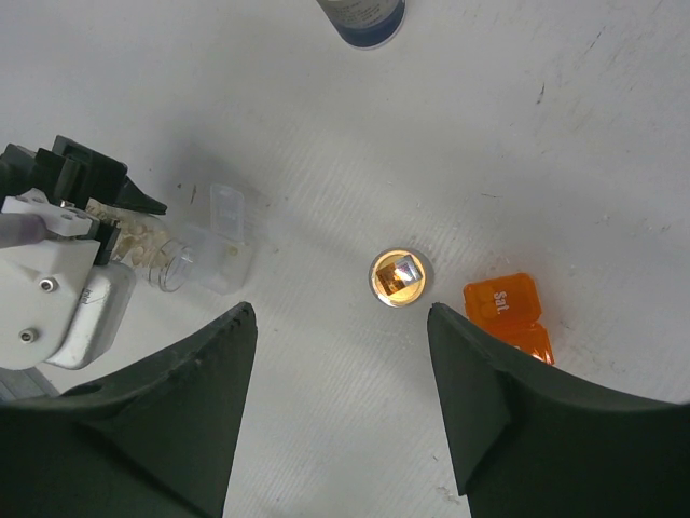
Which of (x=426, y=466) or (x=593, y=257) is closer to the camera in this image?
(x=593, y=257)

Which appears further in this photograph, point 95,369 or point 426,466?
point 95,369

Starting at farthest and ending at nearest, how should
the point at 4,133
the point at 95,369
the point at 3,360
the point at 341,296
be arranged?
the point at 4,133
the point at 95,369
the point at 341,296
the point at 3,360

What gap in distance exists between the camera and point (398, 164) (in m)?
0.287

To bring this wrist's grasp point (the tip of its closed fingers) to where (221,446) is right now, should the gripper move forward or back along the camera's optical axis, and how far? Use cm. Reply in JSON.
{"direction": "back", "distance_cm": 4.1}

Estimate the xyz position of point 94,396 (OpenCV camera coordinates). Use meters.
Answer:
(-0.042, 0.022, 0.068)

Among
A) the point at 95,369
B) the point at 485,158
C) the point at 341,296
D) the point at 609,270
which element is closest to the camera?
the point at 609,270

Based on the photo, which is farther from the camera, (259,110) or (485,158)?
(259,110)

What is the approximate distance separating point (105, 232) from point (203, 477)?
11.5 centimetres

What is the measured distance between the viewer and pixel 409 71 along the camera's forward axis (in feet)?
0.937

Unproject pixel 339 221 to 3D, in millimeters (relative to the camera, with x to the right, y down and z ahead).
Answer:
(-5, -29, 301)

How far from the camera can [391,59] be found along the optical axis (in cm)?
29.0

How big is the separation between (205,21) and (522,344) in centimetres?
34.4

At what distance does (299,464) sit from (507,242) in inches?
8.53

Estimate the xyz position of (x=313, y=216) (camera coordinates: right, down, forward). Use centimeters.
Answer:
(-2.5, -3.3, 30.8)

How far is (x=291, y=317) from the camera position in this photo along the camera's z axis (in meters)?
0.312

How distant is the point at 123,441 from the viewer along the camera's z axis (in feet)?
0.199

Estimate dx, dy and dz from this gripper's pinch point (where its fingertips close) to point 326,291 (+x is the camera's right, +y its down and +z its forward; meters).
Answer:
(-0.013, 0.004, 0.154)

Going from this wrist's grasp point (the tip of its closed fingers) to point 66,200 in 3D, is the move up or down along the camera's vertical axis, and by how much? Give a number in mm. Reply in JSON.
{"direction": "up", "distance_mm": 46}

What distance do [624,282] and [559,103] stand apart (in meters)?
0.114

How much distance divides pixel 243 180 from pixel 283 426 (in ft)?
0.625

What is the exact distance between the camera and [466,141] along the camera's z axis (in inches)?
10.72

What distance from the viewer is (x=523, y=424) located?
72 millimetres

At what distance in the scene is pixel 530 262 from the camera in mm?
258

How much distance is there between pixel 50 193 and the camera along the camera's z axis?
0.191m

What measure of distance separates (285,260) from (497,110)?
0.178 meters

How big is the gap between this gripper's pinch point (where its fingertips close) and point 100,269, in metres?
0.094
